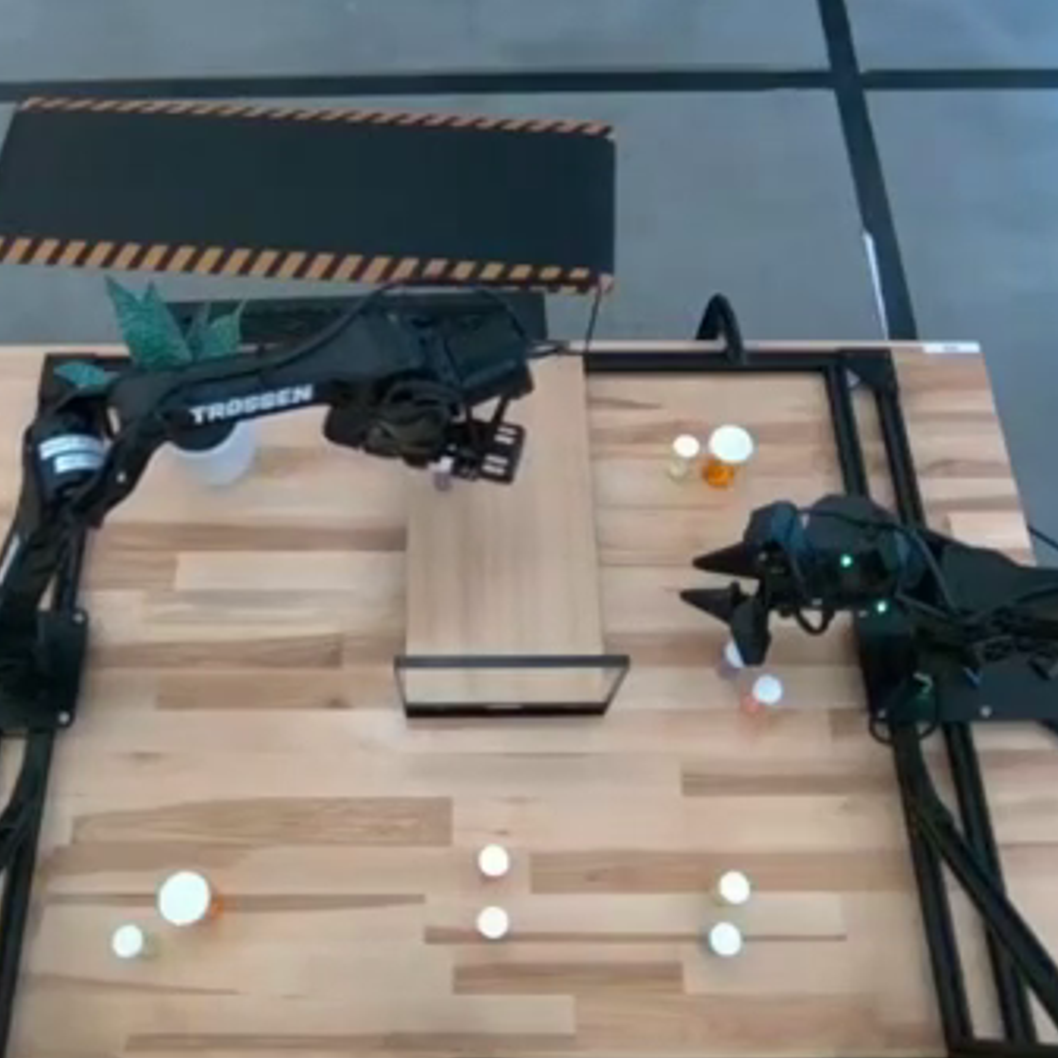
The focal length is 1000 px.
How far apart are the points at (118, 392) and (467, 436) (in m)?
0.338
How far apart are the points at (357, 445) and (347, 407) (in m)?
0.173
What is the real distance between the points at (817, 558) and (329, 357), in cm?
49.7
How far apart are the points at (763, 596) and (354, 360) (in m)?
0.468
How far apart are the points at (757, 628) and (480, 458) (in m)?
0.296
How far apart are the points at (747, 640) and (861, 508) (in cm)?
15.6
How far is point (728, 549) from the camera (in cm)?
102.2
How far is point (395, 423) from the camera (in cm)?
81.6
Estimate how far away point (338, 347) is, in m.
0.752
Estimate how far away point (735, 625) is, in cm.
91.3
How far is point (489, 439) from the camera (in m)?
0.916
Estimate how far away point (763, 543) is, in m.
0.911
